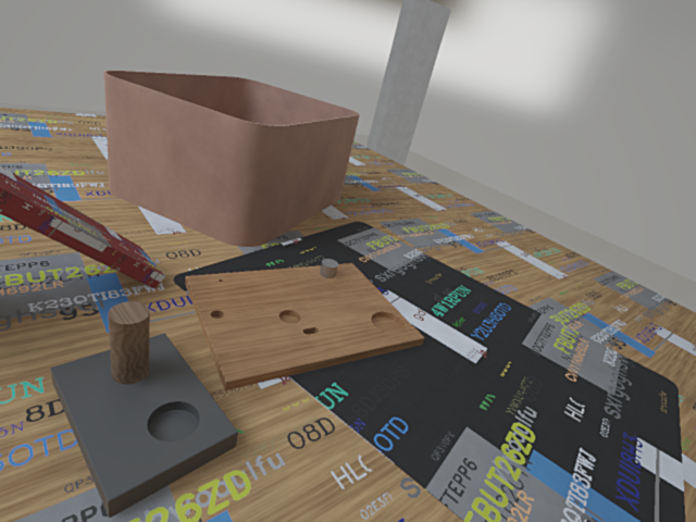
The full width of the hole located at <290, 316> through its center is 1.9 cm.
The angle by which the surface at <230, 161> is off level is 90 deg.
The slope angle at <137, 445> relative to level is 0 deg.
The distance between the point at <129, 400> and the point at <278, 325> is 12.6 cm.
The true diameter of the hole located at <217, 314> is 1.1 cm.
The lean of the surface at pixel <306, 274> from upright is 90 deg.
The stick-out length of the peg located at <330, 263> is 1.4 cm.
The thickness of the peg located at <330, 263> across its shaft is 1.8 cm.
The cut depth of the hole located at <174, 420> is 0.7 cm.
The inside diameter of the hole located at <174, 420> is 2.8 cm.
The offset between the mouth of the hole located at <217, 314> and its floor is 0.6 cm.
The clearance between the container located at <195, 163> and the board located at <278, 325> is 6.4 cm.
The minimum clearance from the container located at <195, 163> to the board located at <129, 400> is 17.7 cm.
